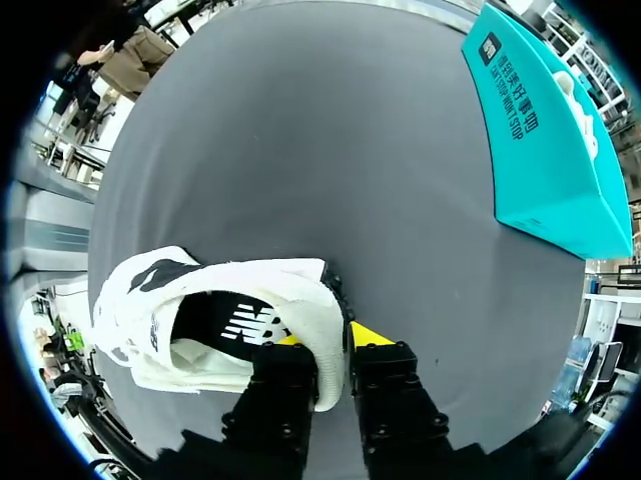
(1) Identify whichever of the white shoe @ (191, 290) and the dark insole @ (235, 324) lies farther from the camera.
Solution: the dark insole
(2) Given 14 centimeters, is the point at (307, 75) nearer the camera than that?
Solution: no
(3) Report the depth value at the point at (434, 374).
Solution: about 17 centimeters
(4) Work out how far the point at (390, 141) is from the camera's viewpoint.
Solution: about 19 centimeters
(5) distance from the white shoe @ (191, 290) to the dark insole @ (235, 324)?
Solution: about 4 centimeters
